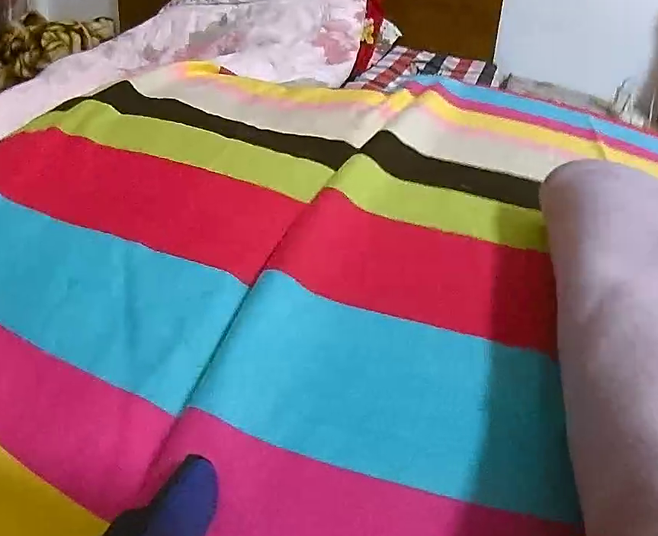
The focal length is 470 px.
> The point at 209,49 vs the point at 306,224, which is nearer the lens?
Options: the point at 306,224 | the point at 209,49
the point at 306,224
> Which of the two, the point at 549,316 or the point at 425,22, is further from the camera?
Options: the point at 425,22 | the point at 549,316
the point at 425,22
> From the point at 598,368, how far is the point at 136,476?
Options: 14 centimeters | 22 centimeters | 5 centimeters | 9 centimeters
14 centimeters
> What's the depth to the point at 598,368?
Options: 11 centimeters | 23 centimeters
11 centimeters
